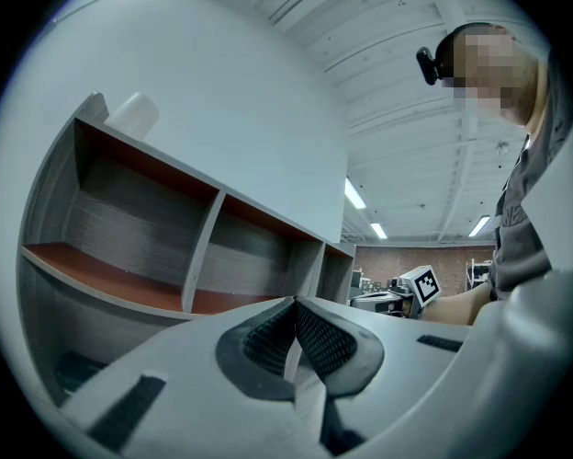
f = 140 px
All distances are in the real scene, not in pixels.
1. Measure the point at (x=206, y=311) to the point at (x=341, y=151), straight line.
108.9 centimeters
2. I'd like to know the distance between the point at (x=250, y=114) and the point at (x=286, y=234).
44.4 centimeters
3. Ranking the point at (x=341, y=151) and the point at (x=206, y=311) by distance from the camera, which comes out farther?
the point at (x=341, y=151)
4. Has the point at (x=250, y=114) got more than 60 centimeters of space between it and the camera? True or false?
false
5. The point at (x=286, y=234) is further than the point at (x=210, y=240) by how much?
10.2 centimeters
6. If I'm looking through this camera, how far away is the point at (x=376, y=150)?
162.2 centimeters
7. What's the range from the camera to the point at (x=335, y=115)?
87.1 centimeters
